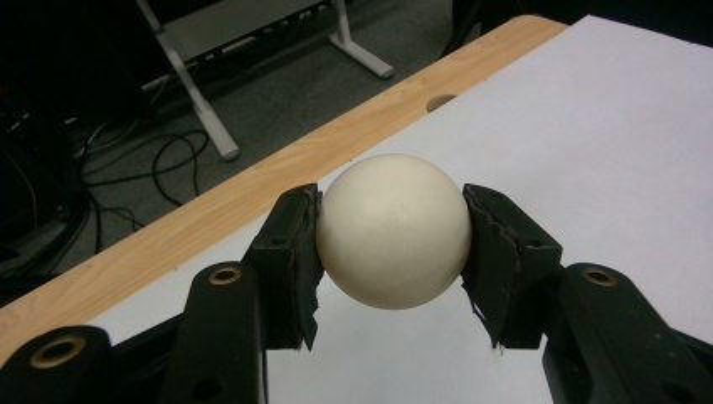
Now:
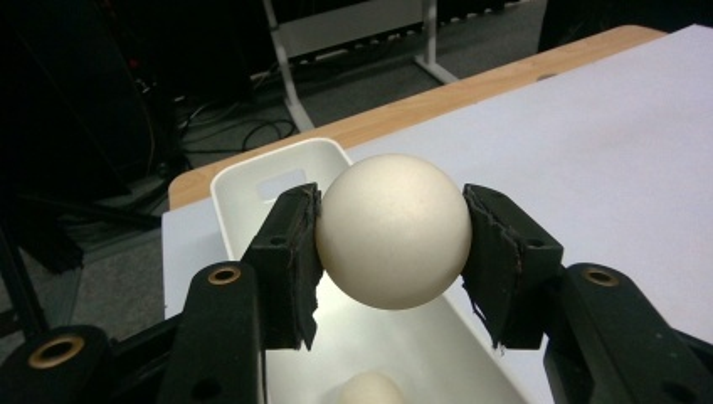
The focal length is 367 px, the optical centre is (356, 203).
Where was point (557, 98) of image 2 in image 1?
[445, 141]
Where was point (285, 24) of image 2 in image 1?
[171, 23]
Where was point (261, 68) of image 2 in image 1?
[161, 72]
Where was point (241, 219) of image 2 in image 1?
out of view
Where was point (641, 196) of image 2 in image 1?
hidden
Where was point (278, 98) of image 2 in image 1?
[185, 105]
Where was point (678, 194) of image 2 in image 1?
hidden
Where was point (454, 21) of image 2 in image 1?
out of view
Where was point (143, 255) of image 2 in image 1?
hidden
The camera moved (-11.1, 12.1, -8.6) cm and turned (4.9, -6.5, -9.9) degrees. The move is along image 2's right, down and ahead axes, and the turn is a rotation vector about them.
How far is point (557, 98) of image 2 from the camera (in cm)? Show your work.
Same point in image 1: (445, 141)
Lens distortion: small
With the camera's turn undone = (445, 141) rotated by (-4.9, 6.5, 9.9) degrees = (496, 191)
Shift in y = 191 − 98 = 93 px
Pixels from centre = 191 − 203 = -12 px
Depth = (focal length × move down − pixels from centre × move ahead) ÷ shift = (367 × 12.1 − (-12) × (-8.6)) ÷ 93 = (4440.7 − 103.2) ÷ 93 = 4337.5 ÷ 93 = 46.6 cm
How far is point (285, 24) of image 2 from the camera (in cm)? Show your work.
Same point in image 1: (171, 23)
Lens distortion: small
With the camera's turn undone = (171, 23) rotated by (-4.9, 6.5, 9.9) degrees = (254, 44)
Shift in x = 254 − 285 = -31 px
Pixels from centre = 254 − 356 = -102 px
Depth = (focal length × move right − pixels from centre × move ahead) ÷ shift = (367 × (-11.1) − (-102) × (-8.6)) ÷ (-31) = (-4073.7 − 877.2) ÷ (-31) = -4950.9 ÷ (-31) = 159.7 cm
